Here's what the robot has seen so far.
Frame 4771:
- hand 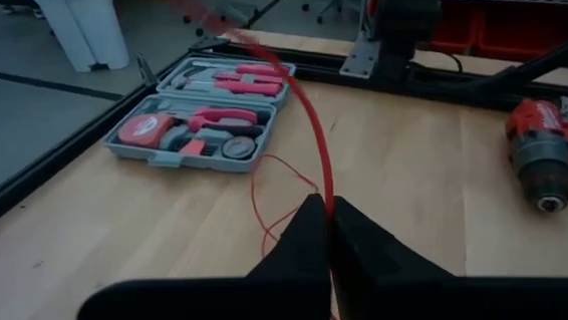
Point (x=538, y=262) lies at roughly 11.3 inches from the camera.
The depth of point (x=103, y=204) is 14.6 inches.
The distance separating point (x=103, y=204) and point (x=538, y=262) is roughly 17.6 inches.
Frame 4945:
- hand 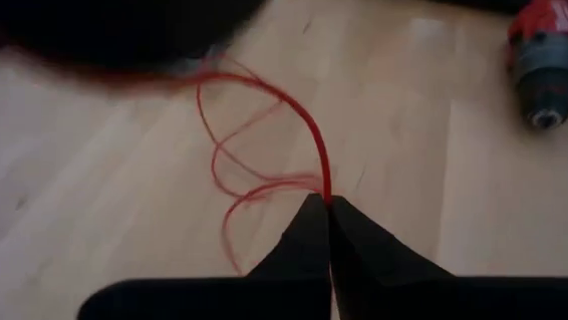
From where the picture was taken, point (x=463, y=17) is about 15.5 inches away.
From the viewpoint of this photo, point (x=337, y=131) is 11.6 inches away.
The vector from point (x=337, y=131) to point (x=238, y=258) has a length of 5.5 inches.
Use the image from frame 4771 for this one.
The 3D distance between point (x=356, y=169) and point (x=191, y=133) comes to 8.8 inches.
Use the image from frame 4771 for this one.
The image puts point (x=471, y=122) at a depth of 17.6 inches.
